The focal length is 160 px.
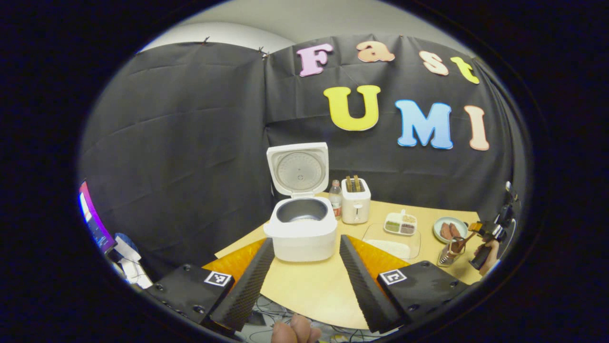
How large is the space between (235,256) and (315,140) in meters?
1.014

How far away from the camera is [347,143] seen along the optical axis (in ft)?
3.043

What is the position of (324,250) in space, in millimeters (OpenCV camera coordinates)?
(69, 300, 463)

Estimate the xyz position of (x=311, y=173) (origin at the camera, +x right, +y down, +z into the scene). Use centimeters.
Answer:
(3.4, -0.5, 66.9)

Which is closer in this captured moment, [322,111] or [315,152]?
[315,152]

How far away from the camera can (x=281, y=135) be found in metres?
1.182

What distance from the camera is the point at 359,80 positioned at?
73.4 cm

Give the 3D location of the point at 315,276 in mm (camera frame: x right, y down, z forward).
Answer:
(39, 412, 423)

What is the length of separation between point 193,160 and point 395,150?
121.7 centimetres

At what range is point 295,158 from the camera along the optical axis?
2.091 ft

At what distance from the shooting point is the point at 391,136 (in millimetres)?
767

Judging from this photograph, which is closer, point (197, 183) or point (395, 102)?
point (395, 102)

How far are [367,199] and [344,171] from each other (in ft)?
1.294

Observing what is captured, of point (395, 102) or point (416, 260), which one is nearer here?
point (416, 260)

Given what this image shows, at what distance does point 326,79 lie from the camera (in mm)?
851

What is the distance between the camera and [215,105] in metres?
0.809

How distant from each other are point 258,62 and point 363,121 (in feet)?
3.879

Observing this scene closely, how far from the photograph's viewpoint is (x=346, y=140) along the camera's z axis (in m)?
0.927

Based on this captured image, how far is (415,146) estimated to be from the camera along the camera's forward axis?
2.311 ft

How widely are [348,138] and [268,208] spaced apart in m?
0.919

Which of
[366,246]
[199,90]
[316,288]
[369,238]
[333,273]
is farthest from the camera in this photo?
[199,90]

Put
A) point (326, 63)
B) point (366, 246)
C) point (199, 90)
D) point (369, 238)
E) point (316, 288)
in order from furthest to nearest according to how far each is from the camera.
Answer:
1. point (326, 63)
2. point (199, 90)
3. point (369, 238)
4. point (316, 288)
5. point (366, 246)

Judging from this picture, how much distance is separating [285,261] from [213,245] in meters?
0.698
